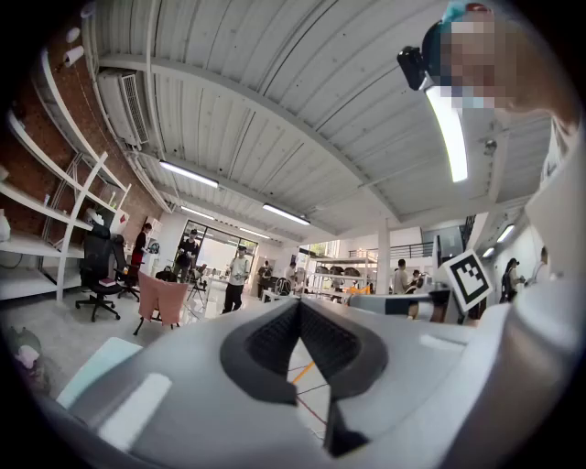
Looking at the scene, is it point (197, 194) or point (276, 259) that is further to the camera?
point (276, 259)

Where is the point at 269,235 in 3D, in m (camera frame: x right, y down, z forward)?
(-0.900, 0.116, 4.991)

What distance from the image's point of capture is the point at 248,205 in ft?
12.346

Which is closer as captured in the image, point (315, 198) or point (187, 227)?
point (315, 198)

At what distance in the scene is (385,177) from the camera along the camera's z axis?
5.104ft

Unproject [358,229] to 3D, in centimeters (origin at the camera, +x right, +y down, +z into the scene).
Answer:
(183.4, -9.3, 374.5)

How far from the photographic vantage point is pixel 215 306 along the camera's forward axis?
3.054 meters

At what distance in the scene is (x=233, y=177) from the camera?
2.613 m

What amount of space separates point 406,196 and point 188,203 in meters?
6.002

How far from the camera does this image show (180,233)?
4451 mm

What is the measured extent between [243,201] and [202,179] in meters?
1.425

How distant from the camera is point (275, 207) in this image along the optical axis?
284.5 centimetres

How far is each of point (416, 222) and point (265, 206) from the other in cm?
331.1

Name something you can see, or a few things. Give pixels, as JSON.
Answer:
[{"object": "stick", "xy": [304, 371]}]

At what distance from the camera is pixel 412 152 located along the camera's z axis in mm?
1308

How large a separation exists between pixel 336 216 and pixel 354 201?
791 millimetres

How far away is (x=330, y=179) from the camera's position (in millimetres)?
2244

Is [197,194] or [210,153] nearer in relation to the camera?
[210,153]
